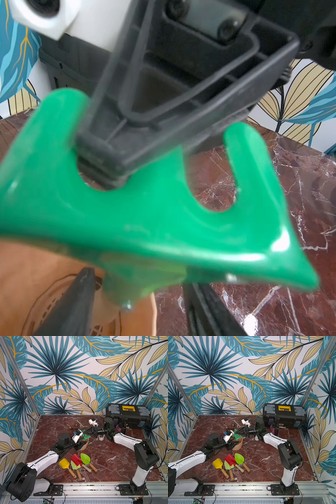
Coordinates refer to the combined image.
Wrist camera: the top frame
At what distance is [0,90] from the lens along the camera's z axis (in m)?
0.374

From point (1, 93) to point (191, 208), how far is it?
1.770ft

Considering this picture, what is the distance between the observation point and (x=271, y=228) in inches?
1.93

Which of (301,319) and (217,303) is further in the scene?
(301,319)

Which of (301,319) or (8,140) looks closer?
(301,319)

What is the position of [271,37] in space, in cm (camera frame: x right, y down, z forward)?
(3.6, -4.3, 7.3)

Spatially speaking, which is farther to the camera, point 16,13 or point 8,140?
point 8,140

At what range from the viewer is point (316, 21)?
0.235ft

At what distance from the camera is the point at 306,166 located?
0.533m

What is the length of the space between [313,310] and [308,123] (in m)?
0.509

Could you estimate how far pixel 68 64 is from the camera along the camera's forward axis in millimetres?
359

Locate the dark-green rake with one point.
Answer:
(131, 221)

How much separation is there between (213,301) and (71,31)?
14.6 cm

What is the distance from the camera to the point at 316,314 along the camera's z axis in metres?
0.289

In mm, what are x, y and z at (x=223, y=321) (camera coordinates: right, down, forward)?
(17, 46, 65)

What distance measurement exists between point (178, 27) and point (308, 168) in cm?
56.8

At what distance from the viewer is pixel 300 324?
27.5cm

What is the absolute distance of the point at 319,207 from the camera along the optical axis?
1.440 feet
